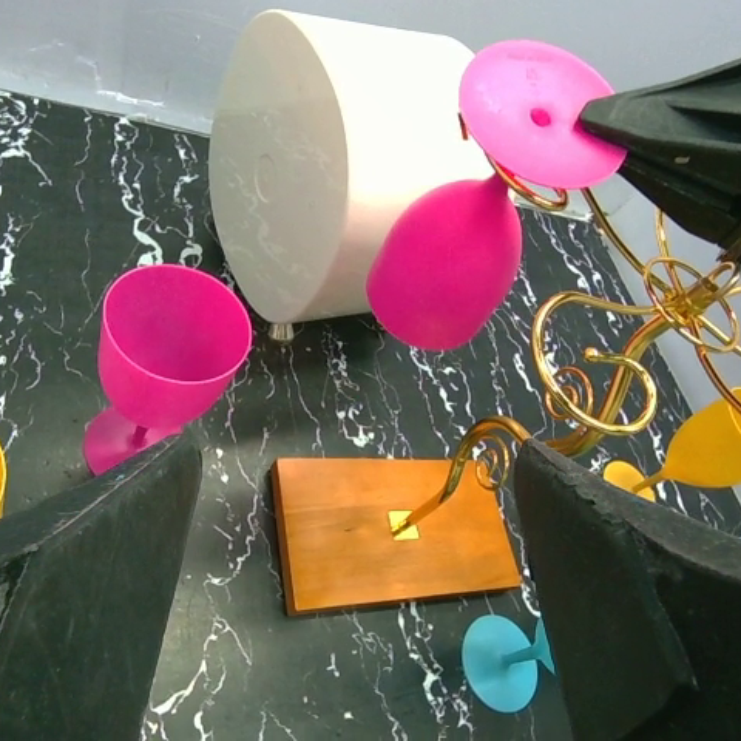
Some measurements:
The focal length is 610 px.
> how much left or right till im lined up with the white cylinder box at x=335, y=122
1.7 cm left.
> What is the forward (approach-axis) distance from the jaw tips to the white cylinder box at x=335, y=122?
Around 30.2 cm.
